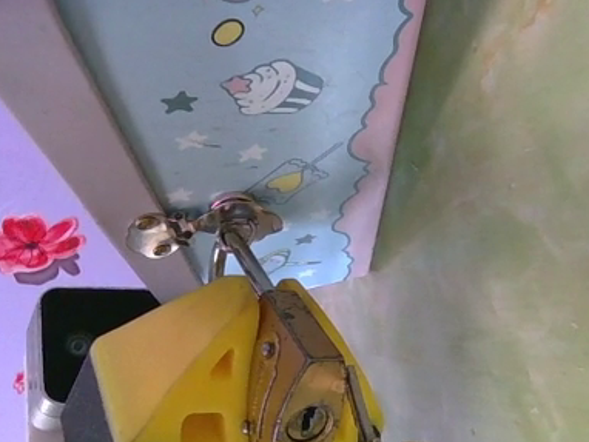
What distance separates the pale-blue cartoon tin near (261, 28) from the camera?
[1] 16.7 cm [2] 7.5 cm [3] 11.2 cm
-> 3
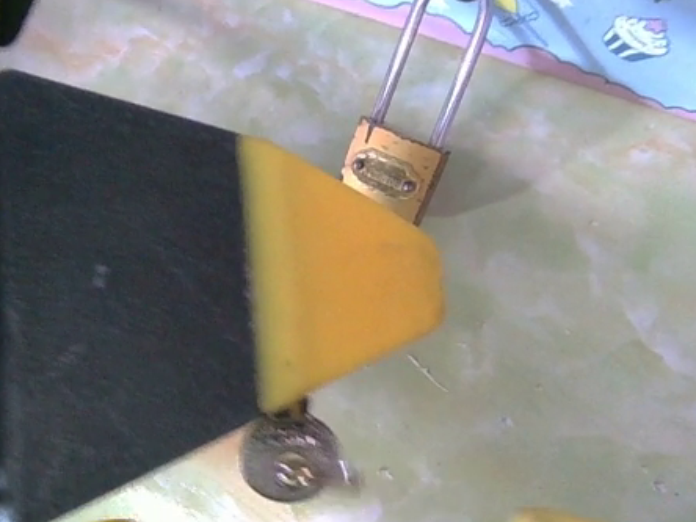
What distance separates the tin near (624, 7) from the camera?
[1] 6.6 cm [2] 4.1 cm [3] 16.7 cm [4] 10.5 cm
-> 3
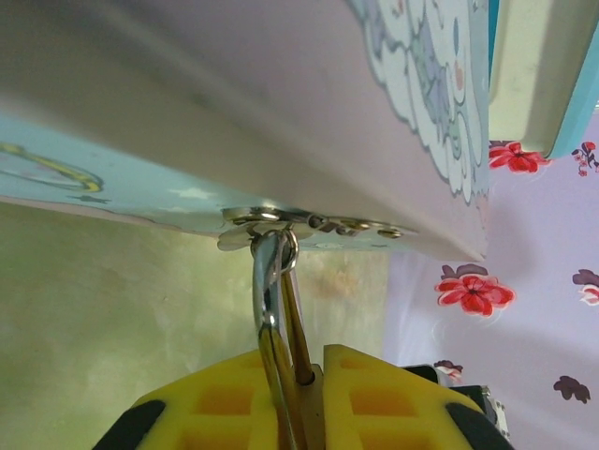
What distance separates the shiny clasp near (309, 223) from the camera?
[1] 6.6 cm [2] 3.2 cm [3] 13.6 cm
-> 1
